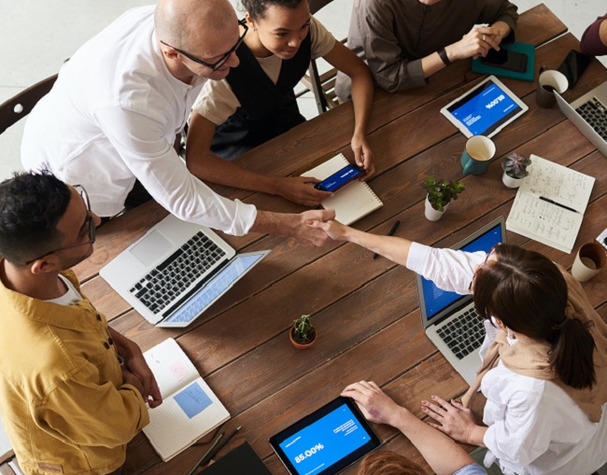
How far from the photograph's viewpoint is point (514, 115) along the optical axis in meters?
2.56

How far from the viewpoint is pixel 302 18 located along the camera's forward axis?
2221mm

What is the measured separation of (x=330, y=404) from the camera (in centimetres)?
207

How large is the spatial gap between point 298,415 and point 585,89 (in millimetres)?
1654

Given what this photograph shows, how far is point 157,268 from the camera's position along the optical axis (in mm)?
2246

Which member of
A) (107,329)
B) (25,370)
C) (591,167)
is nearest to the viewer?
(25,370)

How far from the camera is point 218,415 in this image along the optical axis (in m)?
2.05

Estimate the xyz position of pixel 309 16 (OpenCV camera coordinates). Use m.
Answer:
(0.02, -0.74, 2.28)

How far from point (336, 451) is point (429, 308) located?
0.52 metres

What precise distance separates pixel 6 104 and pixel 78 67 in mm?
448

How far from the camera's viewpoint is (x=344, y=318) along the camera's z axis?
86.6 inches

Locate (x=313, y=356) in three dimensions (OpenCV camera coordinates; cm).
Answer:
(3, 37, 215)

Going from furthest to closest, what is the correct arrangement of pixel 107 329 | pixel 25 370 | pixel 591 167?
1. pixel 591 167
2. pixel 107 329
3. pixel 25 370

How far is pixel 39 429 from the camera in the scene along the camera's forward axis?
5.89 ft

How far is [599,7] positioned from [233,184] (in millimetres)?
2848

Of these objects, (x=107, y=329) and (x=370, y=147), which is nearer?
(x=107, y=329)

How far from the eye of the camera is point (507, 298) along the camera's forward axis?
1692mm

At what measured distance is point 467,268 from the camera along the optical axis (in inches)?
80.7

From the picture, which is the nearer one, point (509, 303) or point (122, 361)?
point (509, 303)

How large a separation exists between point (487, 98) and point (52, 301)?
1.71m

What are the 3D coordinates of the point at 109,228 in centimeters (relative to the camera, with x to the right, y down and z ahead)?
(-66, -3, 233)

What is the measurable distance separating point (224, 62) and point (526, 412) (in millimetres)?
1275

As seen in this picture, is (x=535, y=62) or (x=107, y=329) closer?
(x=107, y=329)
